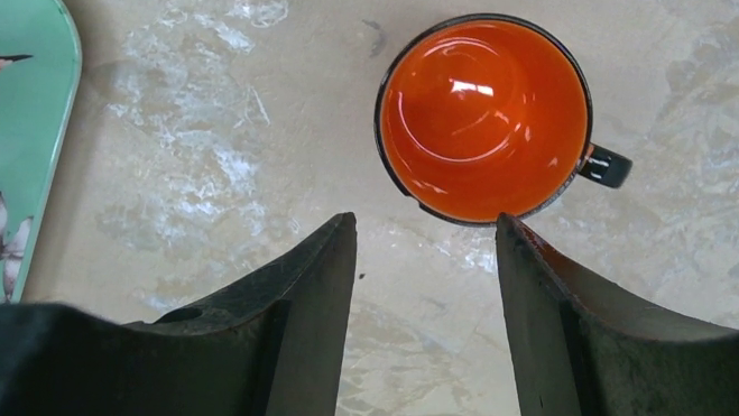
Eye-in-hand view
Going by the picture, should the green tray @ (12, 45) be shifted left or right to make it more off-centre?
Left.
Which way, left or right, should the green tray @ (12, 45) be pushed, as seen from the camera, to bring it to the middle of the picture?
Right.
